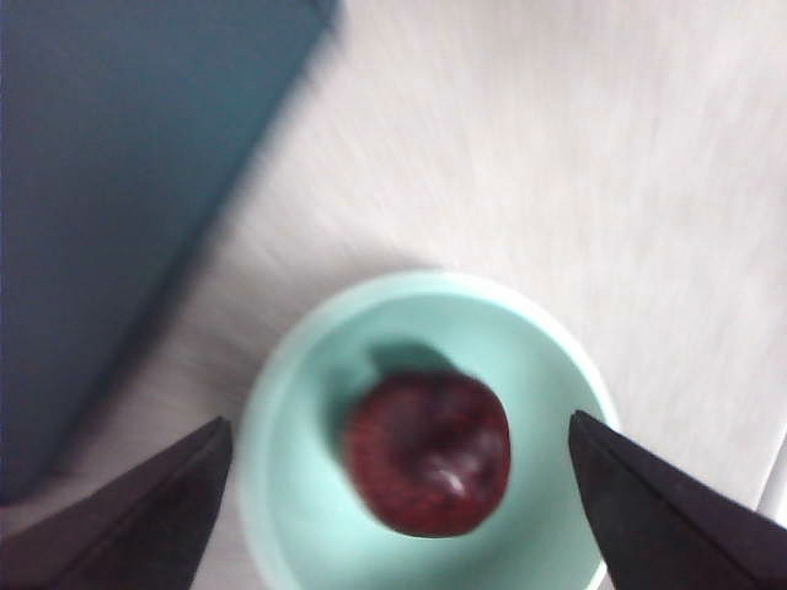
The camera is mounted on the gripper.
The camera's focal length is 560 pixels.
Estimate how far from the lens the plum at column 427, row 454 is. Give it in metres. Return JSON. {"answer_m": 0.178}
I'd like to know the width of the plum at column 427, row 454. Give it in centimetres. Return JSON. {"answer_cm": 5.8}
